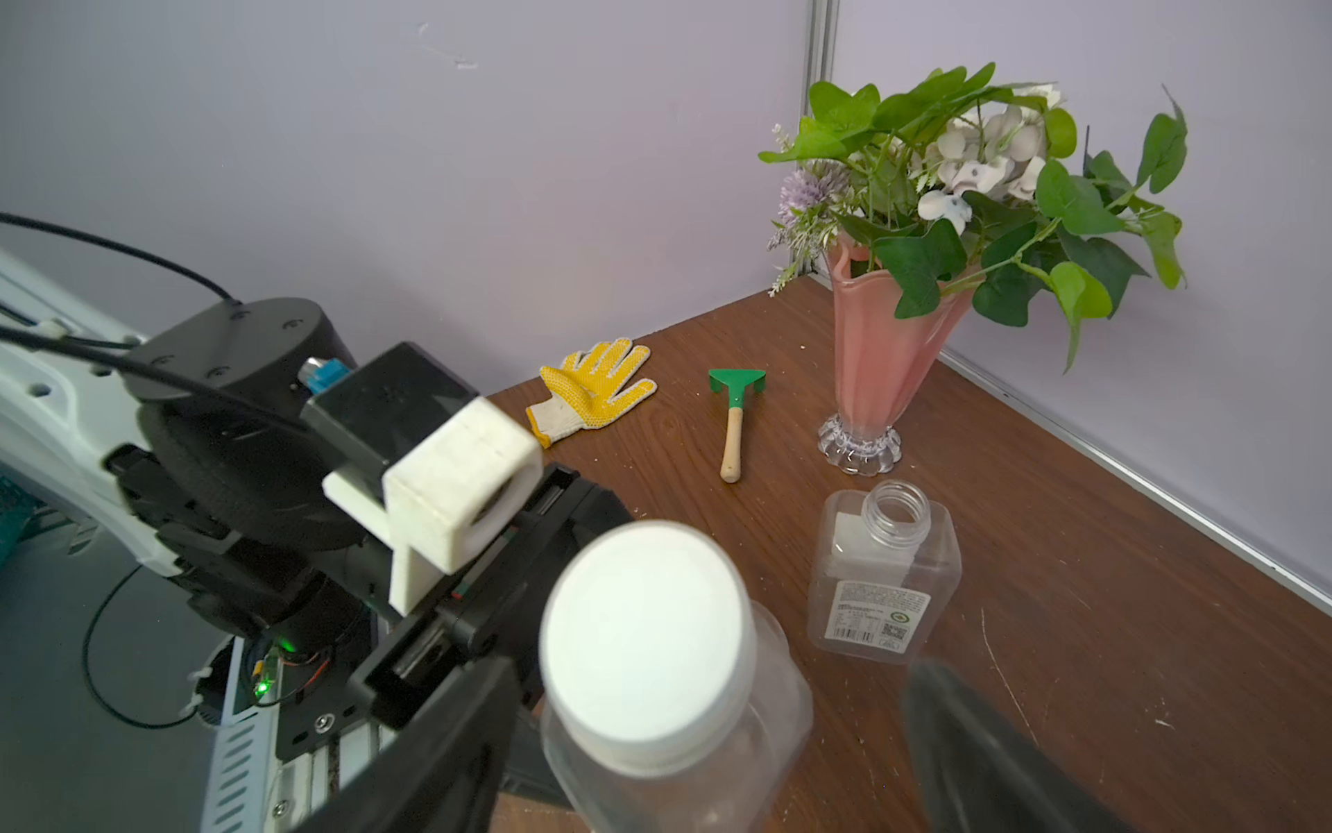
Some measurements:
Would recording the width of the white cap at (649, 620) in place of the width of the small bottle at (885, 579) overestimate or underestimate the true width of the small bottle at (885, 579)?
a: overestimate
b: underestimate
b: underestimate

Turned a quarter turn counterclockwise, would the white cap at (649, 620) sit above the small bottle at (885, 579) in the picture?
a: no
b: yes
a: no

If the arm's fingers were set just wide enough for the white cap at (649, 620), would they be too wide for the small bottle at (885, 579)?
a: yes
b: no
b: no

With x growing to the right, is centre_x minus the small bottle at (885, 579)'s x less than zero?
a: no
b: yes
b: yes

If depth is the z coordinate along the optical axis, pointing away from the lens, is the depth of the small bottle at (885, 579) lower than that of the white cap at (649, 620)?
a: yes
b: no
b: no

